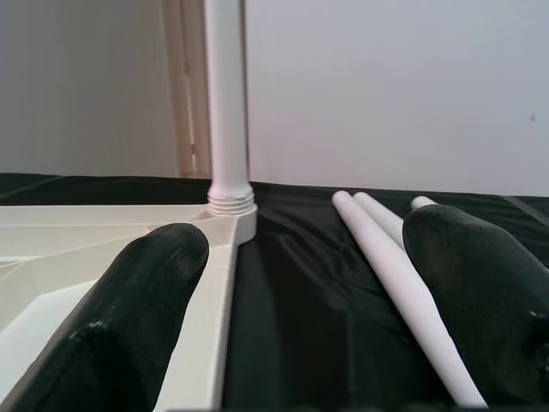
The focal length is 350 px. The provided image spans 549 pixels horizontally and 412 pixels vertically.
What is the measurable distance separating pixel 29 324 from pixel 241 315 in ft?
0.515

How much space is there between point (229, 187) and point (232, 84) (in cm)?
10.2

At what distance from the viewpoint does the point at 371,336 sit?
0.254 m

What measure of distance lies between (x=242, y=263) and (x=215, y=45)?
0.694 feet

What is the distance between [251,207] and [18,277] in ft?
0.705

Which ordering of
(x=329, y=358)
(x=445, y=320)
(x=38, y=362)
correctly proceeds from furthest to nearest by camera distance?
(x=329, y=358), (x=445, y=320), (x=38, y=362)

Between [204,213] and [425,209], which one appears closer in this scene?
[425,209]

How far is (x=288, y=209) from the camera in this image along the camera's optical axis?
19.21 inches

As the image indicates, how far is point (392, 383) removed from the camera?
21.0 centimetres

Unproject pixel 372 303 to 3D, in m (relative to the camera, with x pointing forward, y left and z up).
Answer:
(0.295, -0.083, -0.087)

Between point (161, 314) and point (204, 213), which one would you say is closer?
point (161, 314)

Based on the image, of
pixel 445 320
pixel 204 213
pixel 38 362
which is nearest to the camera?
pixel 38 362

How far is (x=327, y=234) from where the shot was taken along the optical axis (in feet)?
1.404

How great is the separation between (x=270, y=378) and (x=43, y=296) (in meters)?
0.207

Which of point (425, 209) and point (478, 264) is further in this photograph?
point (425, 209)

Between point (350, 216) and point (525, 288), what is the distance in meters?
0.362

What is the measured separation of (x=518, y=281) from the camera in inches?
2.43

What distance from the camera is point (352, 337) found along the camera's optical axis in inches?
9.91

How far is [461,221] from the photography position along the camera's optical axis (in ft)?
0.269

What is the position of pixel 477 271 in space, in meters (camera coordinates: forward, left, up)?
(0.069, -0.040, -0.014)

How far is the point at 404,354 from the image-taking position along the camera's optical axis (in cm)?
23.5

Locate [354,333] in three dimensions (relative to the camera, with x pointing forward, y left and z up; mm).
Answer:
(256, -59, -98)

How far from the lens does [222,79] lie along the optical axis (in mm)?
330
